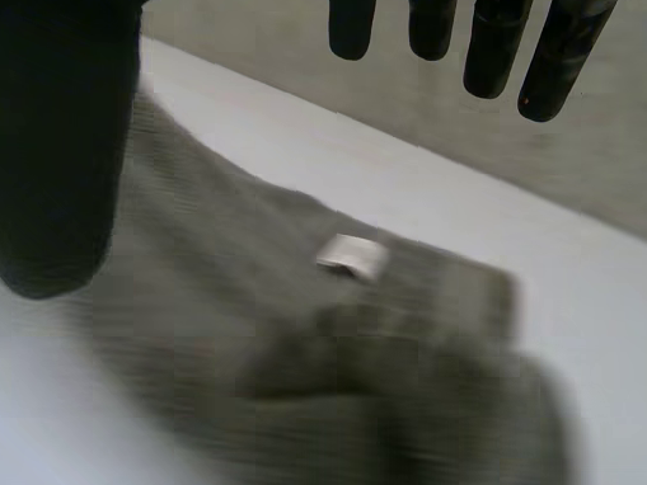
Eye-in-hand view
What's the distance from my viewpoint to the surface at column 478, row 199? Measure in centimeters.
64.9
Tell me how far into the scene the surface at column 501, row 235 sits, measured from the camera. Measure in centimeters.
59.2
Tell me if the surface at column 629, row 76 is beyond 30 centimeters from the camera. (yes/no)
yes
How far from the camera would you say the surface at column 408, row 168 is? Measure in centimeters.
68.7
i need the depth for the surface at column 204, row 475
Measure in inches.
12.7
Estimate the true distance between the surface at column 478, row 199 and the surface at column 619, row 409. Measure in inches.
12.0
